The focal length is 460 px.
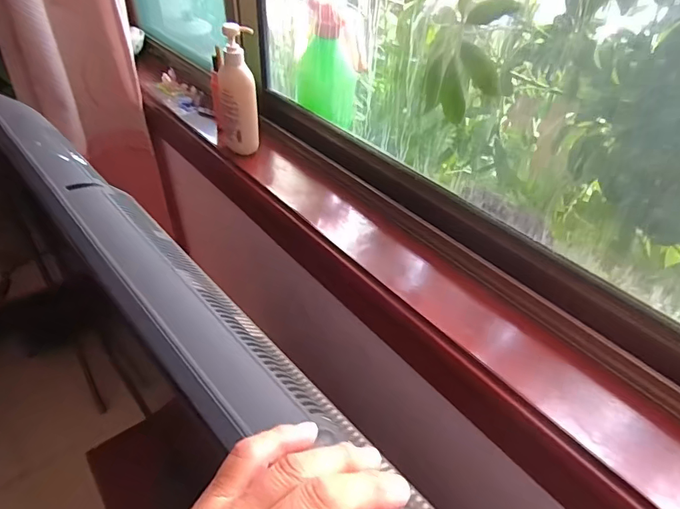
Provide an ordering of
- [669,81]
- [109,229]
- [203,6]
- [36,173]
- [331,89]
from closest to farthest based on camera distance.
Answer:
[109,229] < [36,173] < [669,81] < [331,89] < [203,6]

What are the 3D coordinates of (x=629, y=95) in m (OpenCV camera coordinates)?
(0.377, -0.207, 0.598)

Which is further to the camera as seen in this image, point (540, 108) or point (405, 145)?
point (540, 108)

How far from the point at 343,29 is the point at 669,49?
18.86 inches

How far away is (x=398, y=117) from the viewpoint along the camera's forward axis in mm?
676

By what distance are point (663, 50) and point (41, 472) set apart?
2.058 m

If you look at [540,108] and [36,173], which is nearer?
[36,173]

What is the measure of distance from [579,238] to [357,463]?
75.4 cm

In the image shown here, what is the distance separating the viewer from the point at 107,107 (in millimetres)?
1009

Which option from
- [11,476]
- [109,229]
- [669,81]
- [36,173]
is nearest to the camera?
[109,229]

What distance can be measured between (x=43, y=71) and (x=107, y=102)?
0.421 feet

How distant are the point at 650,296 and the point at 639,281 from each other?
0.70 inches

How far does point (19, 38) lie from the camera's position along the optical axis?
857 millimetres

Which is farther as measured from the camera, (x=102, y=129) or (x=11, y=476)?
(x=11, y=476)

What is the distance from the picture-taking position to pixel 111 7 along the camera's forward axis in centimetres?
88.6

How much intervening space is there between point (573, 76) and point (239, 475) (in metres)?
0.752

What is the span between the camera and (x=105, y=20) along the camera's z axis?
90.6cm

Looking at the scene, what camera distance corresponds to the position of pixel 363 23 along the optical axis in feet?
2.580

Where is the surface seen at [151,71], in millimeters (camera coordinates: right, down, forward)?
(-470, -457, 1143)

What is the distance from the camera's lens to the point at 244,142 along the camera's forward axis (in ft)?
2.573

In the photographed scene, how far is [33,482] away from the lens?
1593 millimetres

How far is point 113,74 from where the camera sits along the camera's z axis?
3.262 ft

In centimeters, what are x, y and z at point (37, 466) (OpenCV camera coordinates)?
(-107.1, 74.8, 162.0)
